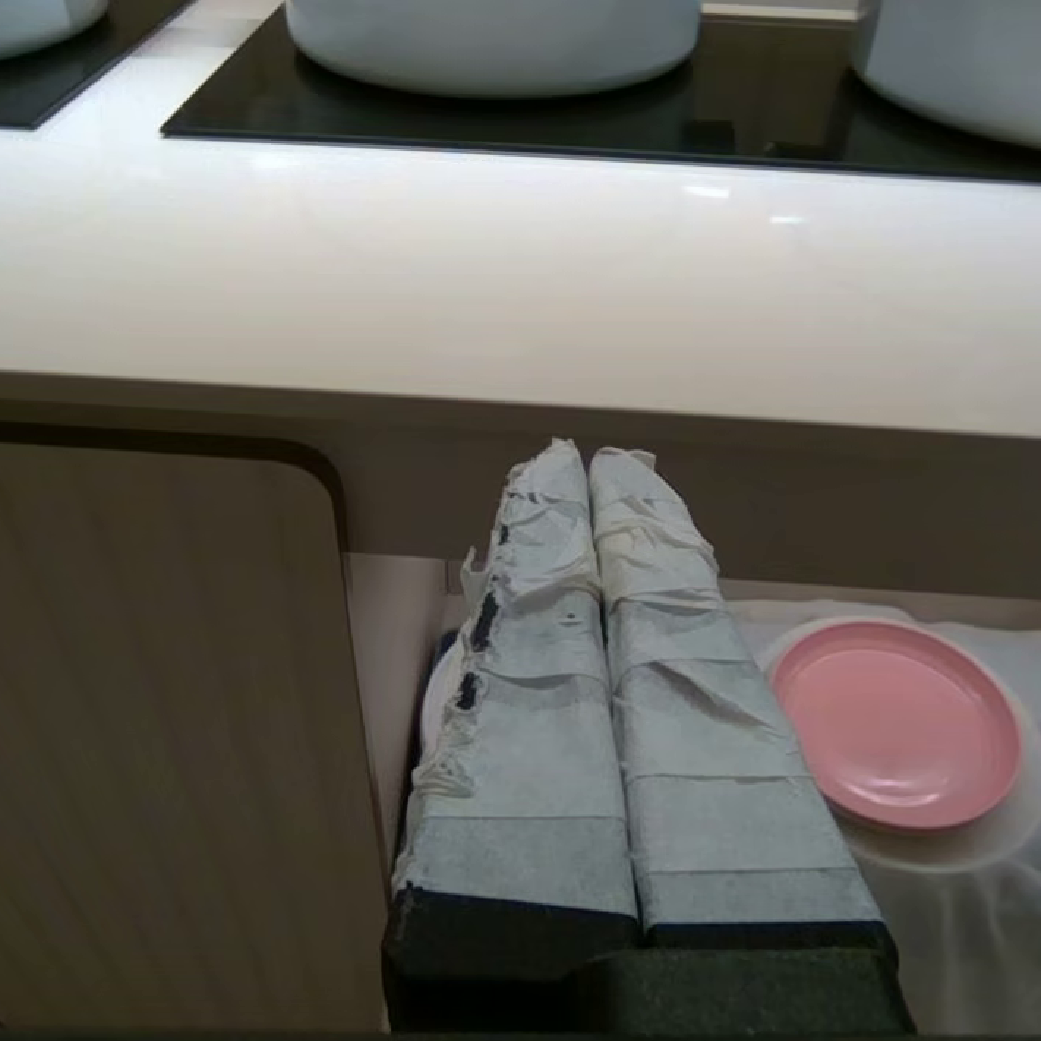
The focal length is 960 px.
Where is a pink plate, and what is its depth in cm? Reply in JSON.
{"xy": [898, 712], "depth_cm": 80.8}
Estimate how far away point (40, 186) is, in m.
0.561
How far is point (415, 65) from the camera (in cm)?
65.9
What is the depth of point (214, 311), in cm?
45.7
